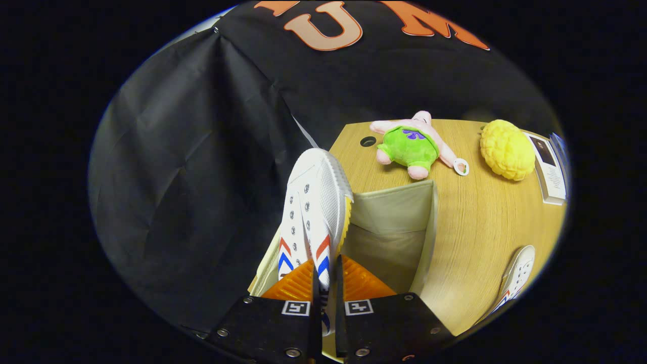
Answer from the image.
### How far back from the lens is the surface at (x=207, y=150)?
22.1 in

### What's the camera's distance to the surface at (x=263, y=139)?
30.1 in

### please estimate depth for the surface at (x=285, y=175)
34.5 in

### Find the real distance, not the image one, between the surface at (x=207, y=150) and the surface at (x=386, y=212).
28.8 in

